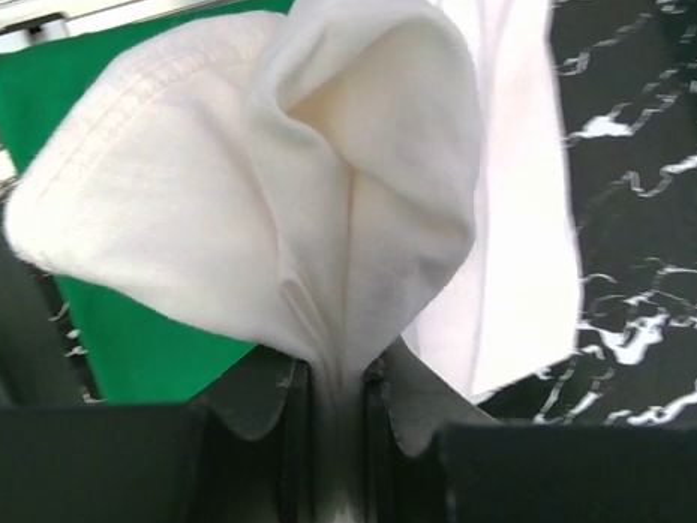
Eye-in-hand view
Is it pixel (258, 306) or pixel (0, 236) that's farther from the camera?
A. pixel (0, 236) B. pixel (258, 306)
A. pixel (0, 236)
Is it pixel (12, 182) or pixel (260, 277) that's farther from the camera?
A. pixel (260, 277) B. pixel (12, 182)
B. pixel (12, 182)
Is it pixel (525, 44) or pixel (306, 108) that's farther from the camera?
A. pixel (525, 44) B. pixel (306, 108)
A. pixel (525, 44)
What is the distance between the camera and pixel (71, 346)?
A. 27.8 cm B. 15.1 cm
A. 27.8 cm
